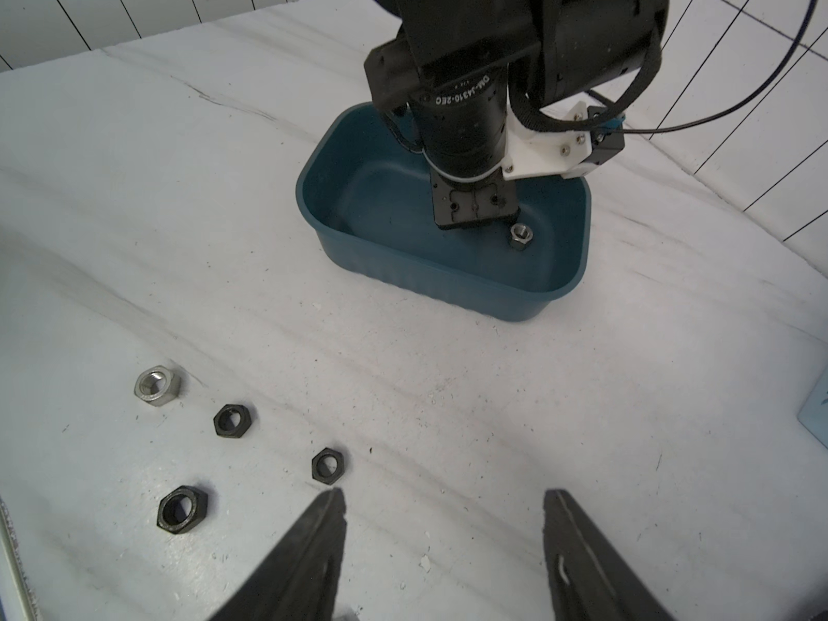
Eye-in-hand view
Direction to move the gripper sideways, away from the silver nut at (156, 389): right.
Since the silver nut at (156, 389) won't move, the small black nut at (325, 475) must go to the left in the image to meet it.
